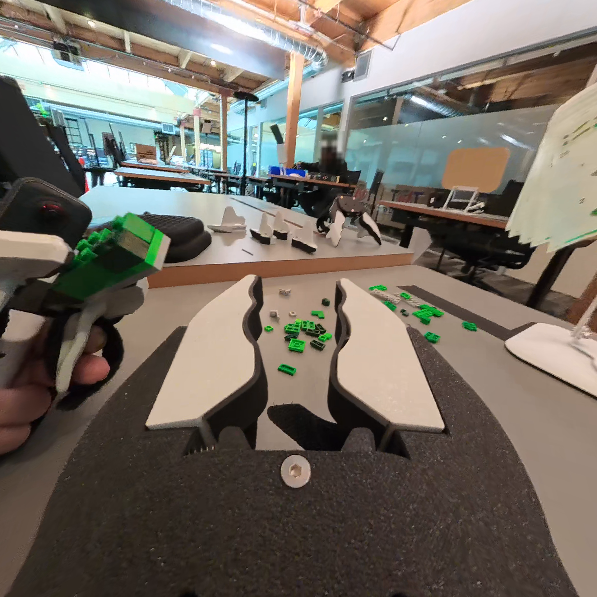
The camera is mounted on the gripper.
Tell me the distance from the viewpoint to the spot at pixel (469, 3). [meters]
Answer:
About 3.188 m
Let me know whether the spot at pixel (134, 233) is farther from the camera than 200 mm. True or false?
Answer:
False
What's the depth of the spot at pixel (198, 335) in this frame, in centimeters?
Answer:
About 8.7 cm
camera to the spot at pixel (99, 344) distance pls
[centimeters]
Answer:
About 13.8 cm
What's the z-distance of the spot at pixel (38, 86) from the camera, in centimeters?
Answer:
About 492.0 cm
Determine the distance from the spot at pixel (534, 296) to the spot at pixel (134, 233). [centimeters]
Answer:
About 208.1 cm
